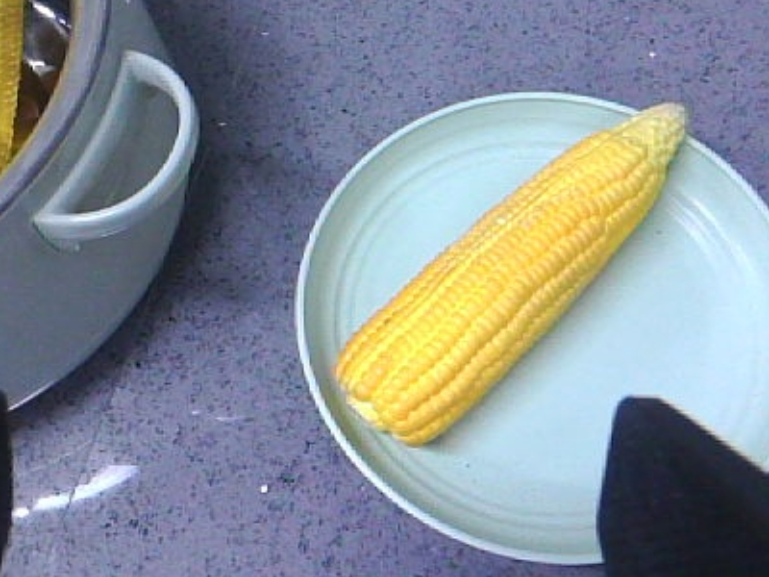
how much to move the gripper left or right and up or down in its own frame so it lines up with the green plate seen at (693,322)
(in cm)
right: 15.3 centimetres and down: 10.2 centimetres

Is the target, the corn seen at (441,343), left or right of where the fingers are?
right

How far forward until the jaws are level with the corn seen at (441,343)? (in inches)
8.3 inches

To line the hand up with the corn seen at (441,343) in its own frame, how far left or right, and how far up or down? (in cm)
right: 4.8 centimetres and down: 9.5 centimetres

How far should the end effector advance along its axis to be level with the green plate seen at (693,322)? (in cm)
24.2 centimetres

